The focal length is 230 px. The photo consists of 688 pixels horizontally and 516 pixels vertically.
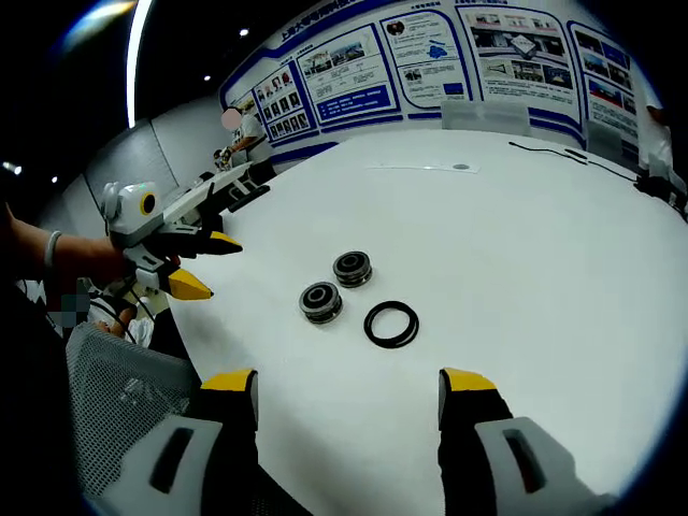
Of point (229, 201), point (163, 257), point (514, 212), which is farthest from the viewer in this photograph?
point (229, 201)

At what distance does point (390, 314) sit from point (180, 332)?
0.30 metres

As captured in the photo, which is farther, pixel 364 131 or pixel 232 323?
pixel 364 131

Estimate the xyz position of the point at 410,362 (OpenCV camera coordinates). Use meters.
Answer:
(0.049, 0.076, 0.164)

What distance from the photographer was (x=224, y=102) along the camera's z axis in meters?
3.11

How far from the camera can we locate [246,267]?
1.149ft

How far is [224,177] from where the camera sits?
1.77m

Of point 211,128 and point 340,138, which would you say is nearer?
point 340,138

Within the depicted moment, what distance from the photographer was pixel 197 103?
287.2cm

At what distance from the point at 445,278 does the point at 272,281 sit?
0.719 ft

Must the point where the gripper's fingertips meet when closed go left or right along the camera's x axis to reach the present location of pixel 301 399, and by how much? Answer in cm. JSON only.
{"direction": "left", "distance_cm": 4.2}

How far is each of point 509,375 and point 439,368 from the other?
0.192 ft

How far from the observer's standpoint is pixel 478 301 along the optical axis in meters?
0.19

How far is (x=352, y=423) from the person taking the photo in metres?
0.14

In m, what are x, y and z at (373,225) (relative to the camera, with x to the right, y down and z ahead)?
(0.038, -0.062, 0.337)

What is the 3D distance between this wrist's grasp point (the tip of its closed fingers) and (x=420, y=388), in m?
0.06

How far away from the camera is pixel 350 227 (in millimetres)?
350

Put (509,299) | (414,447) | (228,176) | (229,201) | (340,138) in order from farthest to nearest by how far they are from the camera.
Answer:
(340,138) > (229,201) > (228,176) > (509,299) > (414,447)

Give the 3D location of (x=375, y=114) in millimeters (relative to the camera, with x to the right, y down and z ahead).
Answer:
(300, -1644, 2058)

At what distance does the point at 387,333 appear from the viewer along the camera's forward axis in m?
0.19

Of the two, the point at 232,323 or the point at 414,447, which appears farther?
the point at 232,323

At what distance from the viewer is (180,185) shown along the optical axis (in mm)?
3301

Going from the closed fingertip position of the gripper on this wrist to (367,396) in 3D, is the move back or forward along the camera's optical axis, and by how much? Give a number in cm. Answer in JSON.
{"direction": "forward", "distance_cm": 2.7}

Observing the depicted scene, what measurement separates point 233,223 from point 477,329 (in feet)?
1.96

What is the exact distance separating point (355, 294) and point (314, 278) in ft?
0.21

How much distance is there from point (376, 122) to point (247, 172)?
4.903 ft

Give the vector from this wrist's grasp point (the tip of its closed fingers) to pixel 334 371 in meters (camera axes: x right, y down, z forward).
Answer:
(-0.015, 0.026, 0.051)
